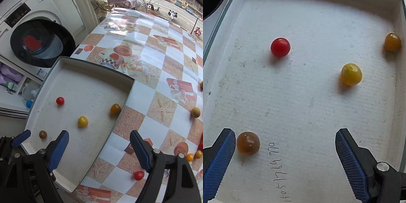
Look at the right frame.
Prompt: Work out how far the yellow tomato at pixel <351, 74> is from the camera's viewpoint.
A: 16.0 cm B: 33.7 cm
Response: A: 16.0 cm

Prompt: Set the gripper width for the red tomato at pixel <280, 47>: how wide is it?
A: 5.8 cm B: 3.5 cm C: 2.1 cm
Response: C: 2.1 cm

